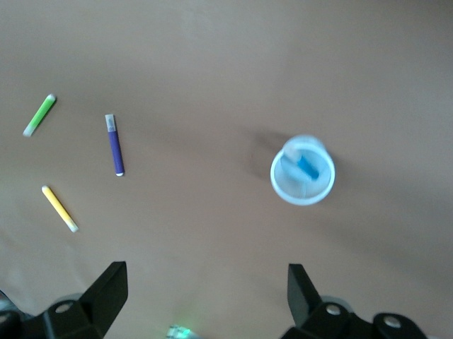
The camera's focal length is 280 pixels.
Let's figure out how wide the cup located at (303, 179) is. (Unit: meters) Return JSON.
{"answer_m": 0.093}
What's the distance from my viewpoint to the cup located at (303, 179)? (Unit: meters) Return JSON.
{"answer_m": 0.482}
